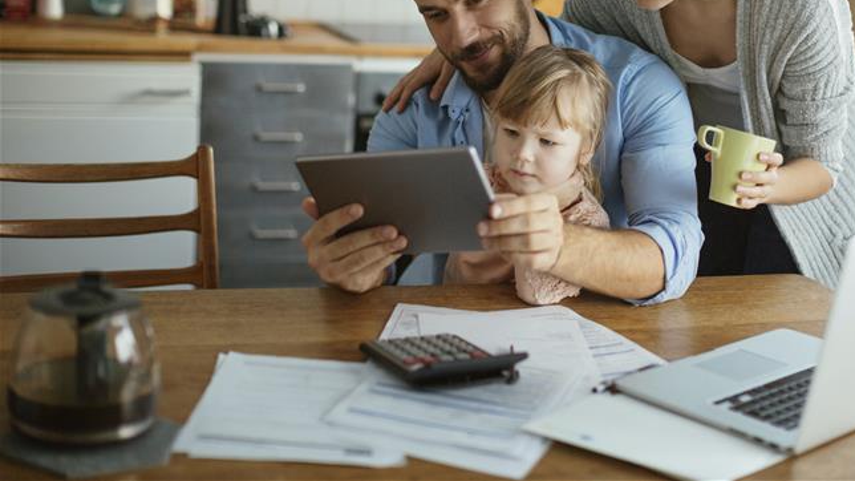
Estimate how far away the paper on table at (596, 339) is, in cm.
156.7
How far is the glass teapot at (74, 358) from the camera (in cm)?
114.9
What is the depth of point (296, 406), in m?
1.282
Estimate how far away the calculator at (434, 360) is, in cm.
139.6
